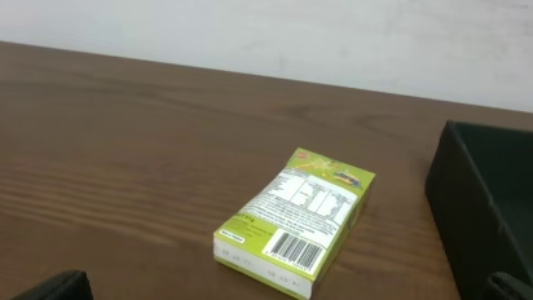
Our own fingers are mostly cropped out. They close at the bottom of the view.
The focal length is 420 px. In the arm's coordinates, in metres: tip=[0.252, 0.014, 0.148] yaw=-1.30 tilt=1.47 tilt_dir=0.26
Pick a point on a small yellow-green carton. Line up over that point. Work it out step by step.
Small yellow-green carton: pixel (277, 242)
Going straight down, the gripper lands: below the picture
Error right in the picture ~ 0.011 m
Error up in the picture ~ 0.149 m
Picture right, in the arm's axes = (cos(yaw), sin(yaw)) = (cos(-1.30), sin(-1.30)) = (0.267, -0.964)
Picture up, in the arm's axes = (-sin(yaw), cos(yaw)) = (0.964, 0.267)
Move = error right * picture right + error up * picture up = 0.011 * (0.267, -0.964) + 0.149 * (0.964, 0.267) = (0.147, 0.029) m
Target = tip + move = (0.252, 0.014) + (0.147, 0.029) = (0.399, 0.043) m
Length of the move = sqrt(0.147**2 + 0.029**2) = 0.150 m
Lined up before moving (within 0.02 m)? 0.150 >= 0.02, so no
